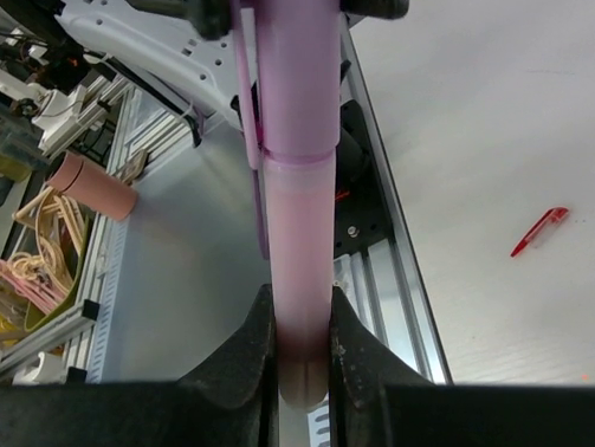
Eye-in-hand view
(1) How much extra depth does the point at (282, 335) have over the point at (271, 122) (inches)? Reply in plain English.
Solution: About 1.1 inches.
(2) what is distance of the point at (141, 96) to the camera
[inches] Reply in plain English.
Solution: It's roughly 42.0 inches from the lens.
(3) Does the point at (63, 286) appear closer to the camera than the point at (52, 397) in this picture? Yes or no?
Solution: no
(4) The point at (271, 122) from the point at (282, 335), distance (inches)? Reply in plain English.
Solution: Around 2.1 inches.
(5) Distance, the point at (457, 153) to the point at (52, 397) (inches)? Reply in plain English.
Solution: I get 17.1 inches.
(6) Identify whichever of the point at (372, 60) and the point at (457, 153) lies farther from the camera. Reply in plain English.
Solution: The point at (372, 60) sits farther back.
